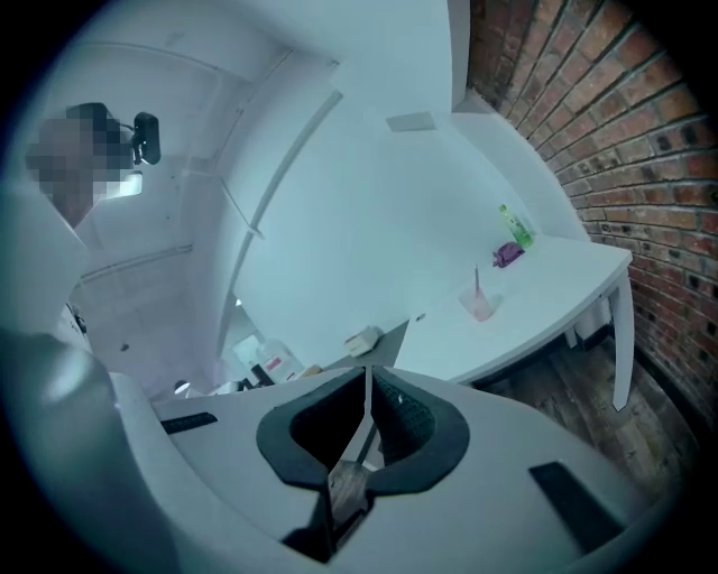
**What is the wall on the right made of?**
Red-brown bricks

**closest to cam between the spot near (477, 287) and point (344, 270)?**
the spot near (477, 287)

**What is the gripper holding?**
The gripper isn't holding anything.

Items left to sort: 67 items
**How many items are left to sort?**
67 items

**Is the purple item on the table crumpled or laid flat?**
Crumpled

